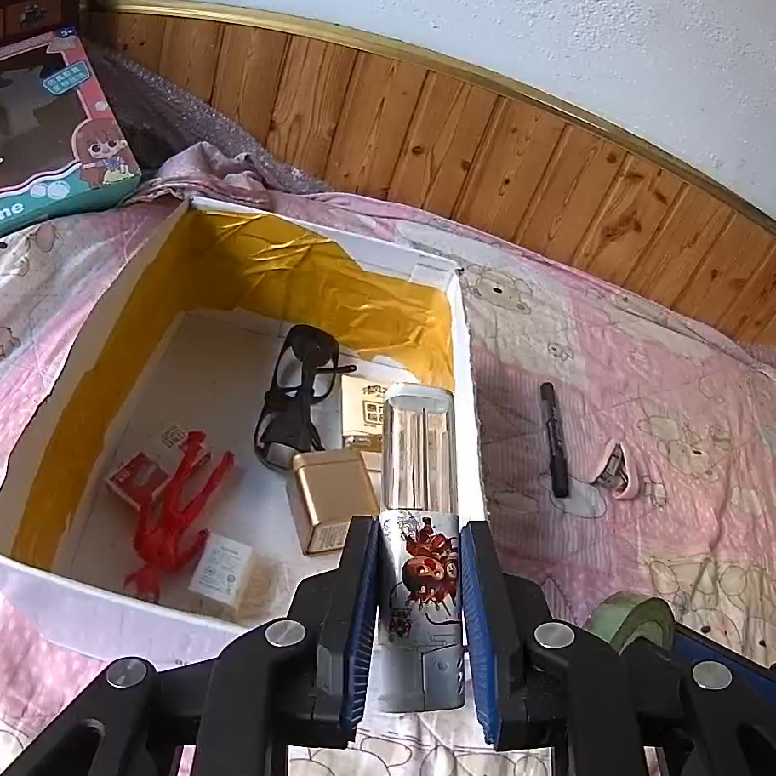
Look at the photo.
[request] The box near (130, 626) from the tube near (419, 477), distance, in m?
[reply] 0.148 m
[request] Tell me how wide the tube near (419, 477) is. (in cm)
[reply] 1.7 cm
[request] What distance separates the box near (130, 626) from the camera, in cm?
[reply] 17.5 cm
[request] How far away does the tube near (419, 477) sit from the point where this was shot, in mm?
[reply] 124 mm
